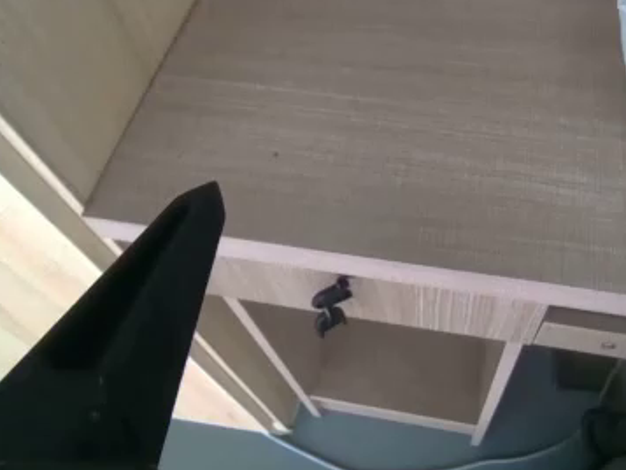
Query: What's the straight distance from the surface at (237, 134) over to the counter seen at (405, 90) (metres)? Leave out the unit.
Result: 0.126
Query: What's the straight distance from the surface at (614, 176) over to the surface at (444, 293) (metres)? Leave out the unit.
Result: 0.140
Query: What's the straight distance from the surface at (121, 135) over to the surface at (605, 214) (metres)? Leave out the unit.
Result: 0.341
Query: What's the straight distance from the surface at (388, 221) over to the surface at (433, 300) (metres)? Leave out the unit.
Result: 0.089
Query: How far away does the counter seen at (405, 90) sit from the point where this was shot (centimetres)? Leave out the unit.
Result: 41.4
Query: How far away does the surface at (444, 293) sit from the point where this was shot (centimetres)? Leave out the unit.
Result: 40.2
